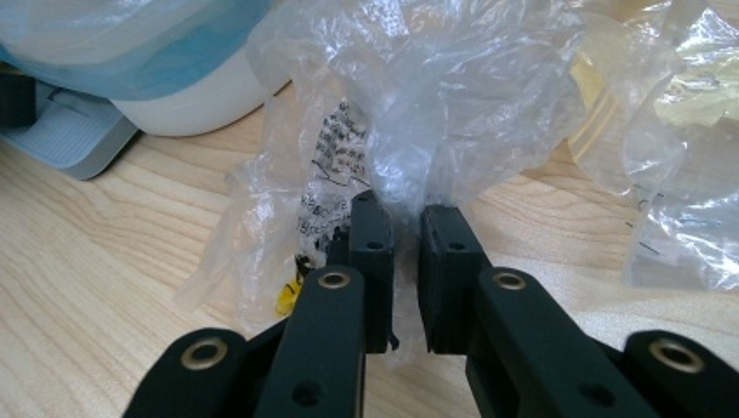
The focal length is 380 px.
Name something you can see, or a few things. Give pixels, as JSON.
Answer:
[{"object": "crumpled clear plastic wrapper", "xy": [436, 114]}]

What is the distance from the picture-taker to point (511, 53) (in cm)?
10.9

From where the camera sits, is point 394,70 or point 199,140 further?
point 199,140

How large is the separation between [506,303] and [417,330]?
0.140 feet

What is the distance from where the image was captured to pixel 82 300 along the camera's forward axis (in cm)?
14.4

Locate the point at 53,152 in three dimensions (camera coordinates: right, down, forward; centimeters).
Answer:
(-14.2, -2.5, 16.9)

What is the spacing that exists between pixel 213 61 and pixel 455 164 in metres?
0.107

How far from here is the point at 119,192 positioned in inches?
6.64

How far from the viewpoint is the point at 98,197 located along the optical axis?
168 mm

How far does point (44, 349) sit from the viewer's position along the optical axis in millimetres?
136

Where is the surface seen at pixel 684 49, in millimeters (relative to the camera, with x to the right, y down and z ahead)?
(138, -69, 164)

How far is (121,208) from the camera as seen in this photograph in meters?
0.164

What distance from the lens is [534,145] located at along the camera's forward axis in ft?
0.365

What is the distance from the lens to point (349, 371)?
0.052 meters

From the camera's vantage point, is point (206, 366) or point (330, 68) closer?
point (206, 366)

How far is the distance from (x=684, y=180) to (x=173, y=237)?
7.97 inches

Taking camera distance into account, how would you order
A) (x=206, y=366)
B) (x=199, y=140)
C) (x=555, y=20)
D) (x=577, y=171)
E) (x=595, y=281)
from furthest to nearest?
(x=199, y=140) → (x=577, y=171) → (x=595, y=281) → (x=555, y=20) → (x=206, y=366)

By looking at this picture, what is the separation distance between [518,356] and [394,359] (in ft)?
0.205
